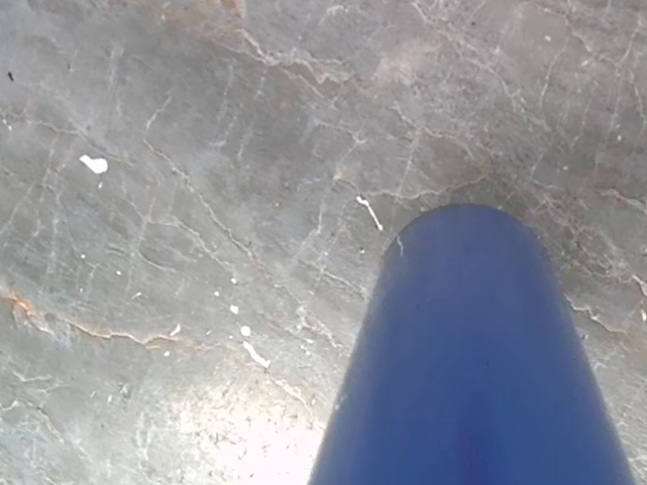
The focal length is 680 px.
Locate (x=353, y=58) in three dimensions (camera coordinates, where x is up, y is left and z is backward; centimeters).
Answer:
(6.6, -1.5, -28.3)

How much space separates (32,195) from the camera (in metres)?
0.32

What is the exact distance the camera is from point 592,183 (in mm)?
254

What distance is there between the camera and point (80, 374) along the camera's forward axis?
318 millimetres

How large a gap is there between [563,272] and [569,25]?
0.288ft

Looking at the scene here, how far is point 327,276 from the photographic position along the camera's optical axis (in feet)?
0.94

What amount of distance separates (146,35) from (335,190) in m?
0.10

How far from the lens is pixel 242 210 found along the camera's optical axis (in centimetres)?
29.6

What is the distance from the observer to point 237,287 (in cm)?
29.7

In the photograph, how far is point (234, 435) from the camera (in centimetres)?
29.7

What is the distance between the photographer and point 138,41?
1.013ft

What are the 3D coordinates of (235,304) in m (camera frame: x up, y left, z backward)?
(-0.026, 0.033, -0.297)

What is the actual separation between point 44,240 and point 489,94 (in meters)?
0.20

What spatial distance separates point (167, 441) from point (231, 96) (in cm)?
13.8

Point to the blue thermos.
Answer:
(465, 473)
